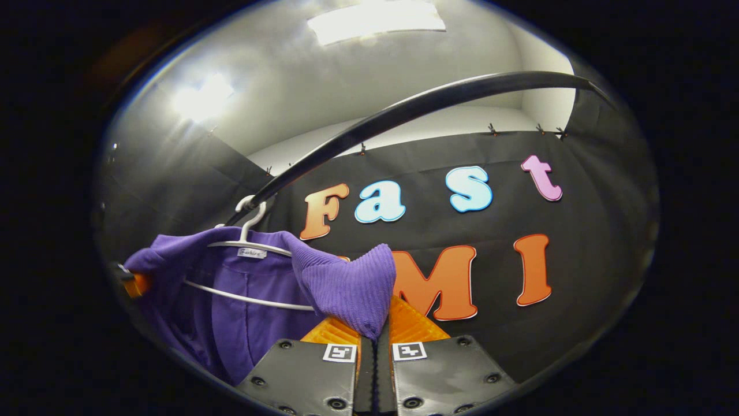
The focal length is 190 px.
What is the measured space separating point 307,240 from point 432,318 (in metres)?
0.717

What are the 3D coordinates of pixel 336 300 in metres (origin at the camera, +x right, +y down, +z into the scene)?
(-0.021, 0.060, 0.099)

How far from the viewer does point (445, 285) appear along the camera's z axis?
575 mm

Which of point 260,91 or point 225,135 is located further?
point 225,135

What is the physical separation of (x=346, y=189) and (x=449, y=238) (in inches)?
24.05

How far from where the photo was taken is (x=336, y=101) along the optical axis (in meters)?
2.043

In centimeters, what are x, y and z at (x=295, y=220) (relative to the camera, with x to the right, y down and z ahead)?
(-44.6, 5.3, 102.9)

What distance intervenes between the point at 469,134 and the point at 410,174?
0.521 m

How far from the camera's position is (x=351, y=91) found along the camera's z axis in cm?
188.3

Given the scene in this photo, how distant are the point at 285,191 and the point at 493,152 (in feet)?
4.446

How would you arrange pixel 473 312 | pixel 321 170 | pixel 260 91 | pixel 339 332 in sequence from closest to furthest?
pixel 339 332 < pixel 473 312 < pixel 321 170 < pixel 260 91

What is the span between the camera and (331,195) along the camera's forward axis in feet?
3.353

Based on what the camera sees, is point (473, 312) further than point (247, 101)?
No

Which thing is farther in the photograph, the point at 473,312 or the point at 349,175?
the point at 349,175

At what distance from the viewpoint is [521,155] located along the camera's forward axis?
70.2cm

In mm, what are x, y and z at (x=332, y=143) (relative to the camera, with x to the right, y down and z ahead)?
(-32, -67, 144)

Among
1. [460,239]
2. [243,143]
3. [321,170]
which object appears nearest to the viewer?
[460,239]

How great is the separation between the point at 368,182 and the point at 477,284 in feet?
2.480

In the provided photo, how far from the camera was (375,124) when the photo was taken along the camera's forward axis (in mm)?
125

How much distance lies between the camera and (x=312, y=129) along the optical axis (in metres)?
2.509

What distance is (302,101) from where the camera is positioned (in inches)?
76.12

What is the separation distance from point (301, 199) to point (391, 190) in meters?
0.582

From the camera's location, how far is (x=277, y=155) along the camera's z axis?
2.487m
